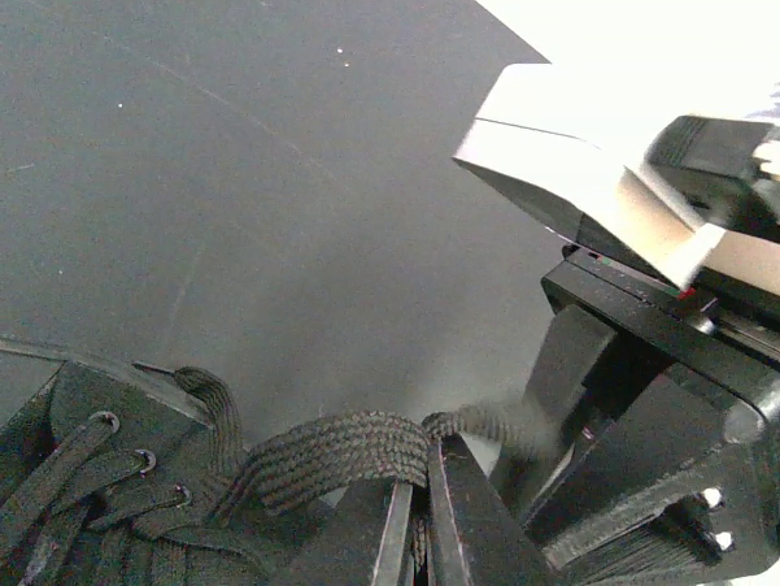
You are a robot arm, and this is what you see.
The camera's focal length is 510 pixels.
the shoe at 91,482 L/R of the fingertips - left
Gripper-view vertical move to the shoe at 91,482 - down
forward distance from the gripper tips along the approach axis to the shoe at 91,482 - 31 millimeters
